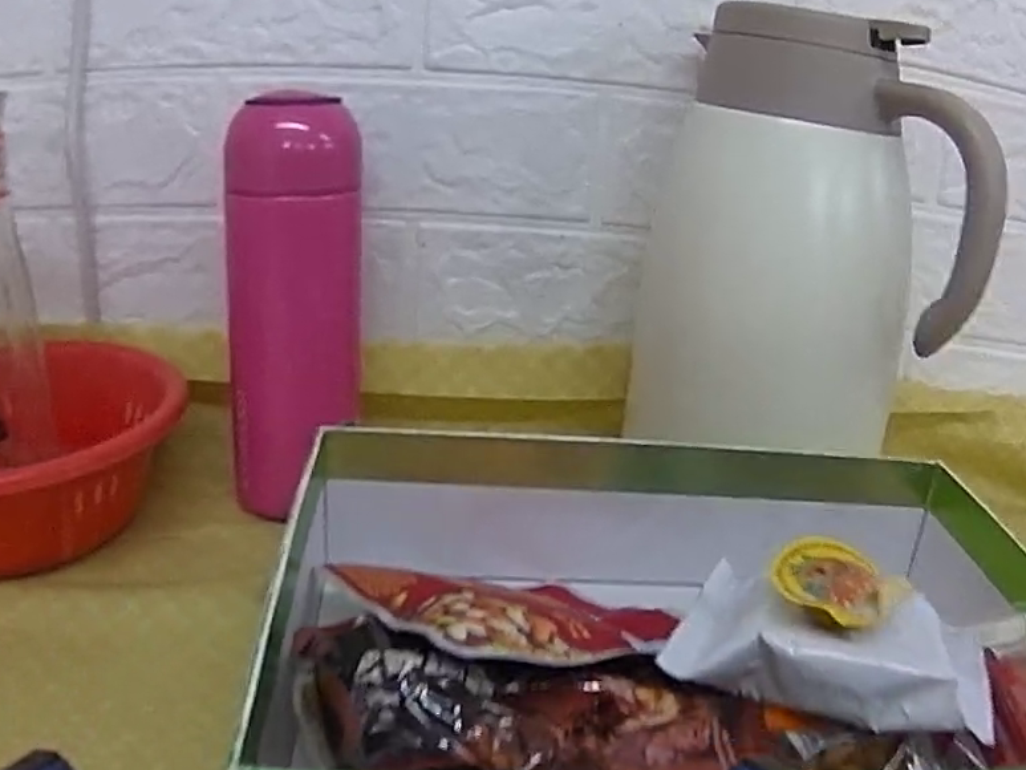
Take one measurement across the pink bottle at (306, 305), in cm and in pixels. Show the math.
Real size ≈ 5.9 cm
Edges: (228, 305), (360, 305)
Apparent size = 360 − 228 = 132 px
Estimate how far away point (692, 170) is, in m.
0.397
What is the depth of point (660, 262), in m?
0.422
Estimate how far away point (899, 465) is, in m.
0.393
